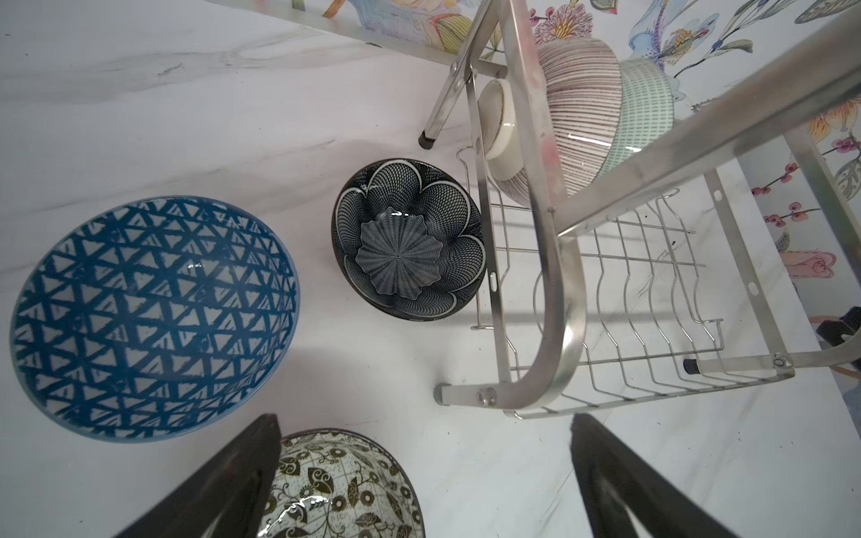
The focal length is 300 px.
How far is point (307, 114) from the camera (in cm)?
27.8
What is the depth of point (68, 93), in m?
0.217
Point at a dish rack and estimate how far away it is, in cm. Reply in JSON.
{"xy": [638, 240], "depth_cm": 38.6}
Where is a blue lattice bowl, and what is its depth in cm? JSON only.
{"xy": [157, 310], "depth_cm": 18.7}
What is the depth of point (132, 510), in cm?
16.8
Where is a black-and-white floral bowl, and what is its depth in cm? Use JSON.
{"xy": [408, 245], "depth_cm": 25.8}
